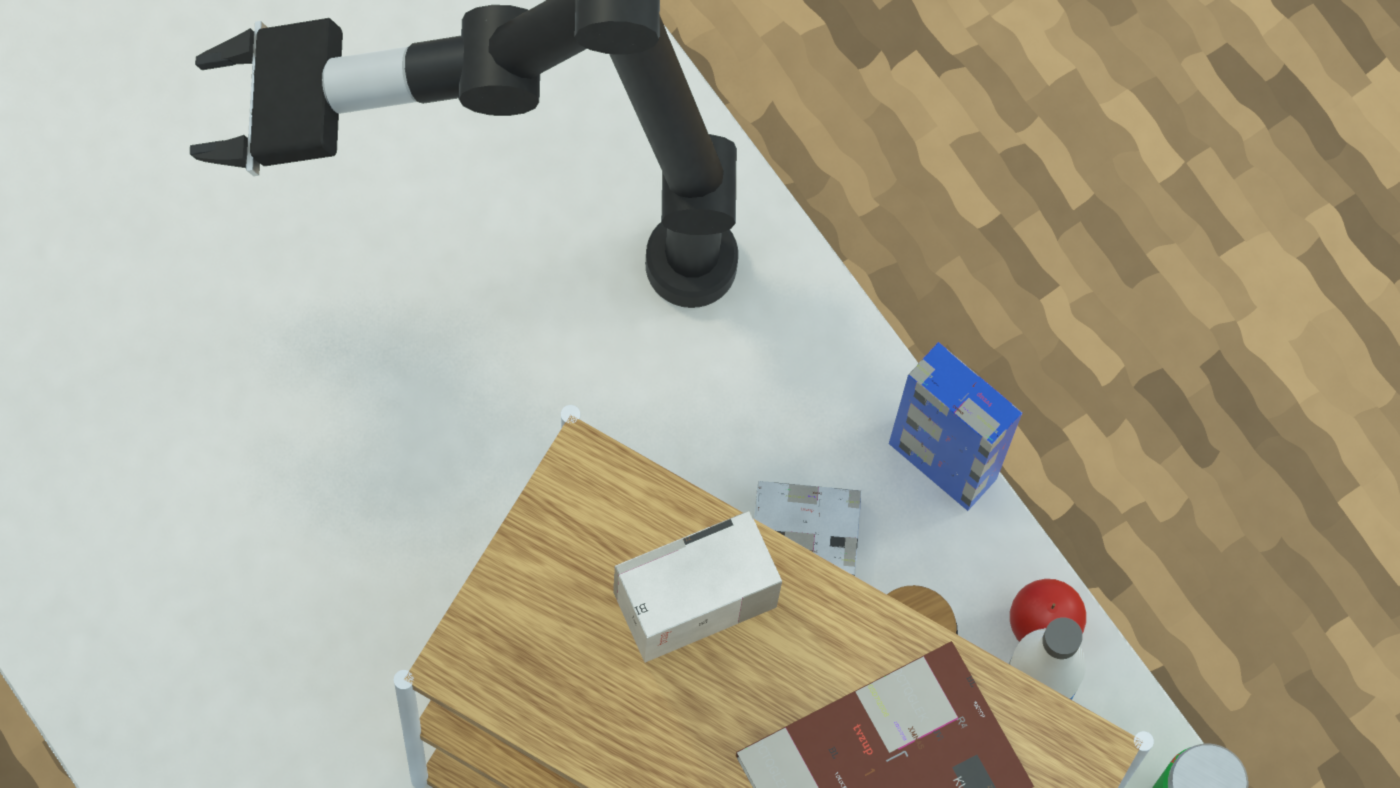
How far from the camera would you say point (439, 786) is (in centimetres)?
314.5

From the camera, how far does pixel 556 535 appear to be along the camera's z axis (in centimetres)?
286.7

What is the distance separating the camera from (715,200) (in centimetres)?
309.4

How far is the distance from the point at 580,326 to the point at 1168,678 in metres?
0.894

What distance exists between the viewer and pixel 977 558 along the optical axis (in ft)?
10.632

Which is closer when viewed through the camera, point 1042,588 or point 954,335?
point 1042,588

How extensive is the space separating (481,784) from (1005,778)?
1.756 feet

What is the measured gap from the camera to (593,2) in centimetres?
273.8

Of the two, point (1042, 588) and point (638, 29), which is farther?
point (1042, 588)

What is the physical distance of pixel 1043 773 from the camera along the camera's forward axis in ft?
9.261

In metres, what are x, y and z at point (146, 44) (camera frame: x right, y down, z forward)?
(-0.493, -0.311, 3.361)

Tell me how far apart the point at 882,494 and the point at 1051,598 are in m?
0.183

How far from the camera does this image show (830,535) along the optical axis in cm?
321.3

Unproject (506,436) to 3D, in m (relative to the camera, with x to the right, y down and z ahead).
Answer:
(-0.167, 0.037, 3.259)

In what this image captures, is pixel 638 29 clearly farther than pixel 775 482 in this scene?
No

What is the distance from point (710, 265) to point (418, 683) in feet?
1.921

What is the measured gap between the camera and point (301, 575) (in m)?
3.214
